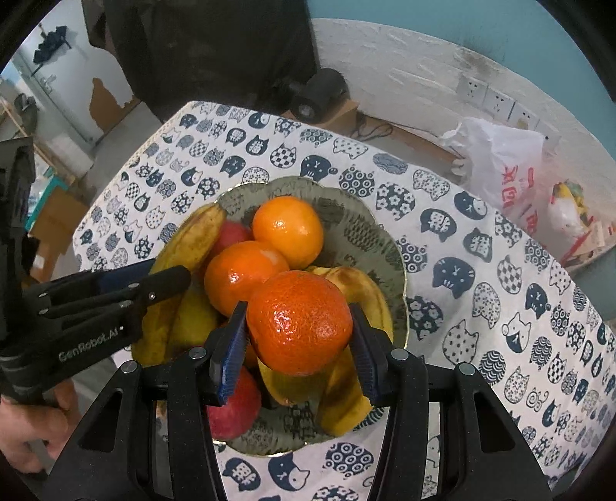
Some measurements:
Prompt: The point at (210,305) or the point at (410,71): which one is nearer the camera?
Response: The point at (210,305).

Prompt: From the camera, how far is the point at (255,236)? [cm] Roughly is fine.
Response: 20 centimeters.

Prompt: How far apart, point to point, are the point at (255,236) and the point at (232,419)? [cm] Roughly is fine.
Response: 14 centimeters.

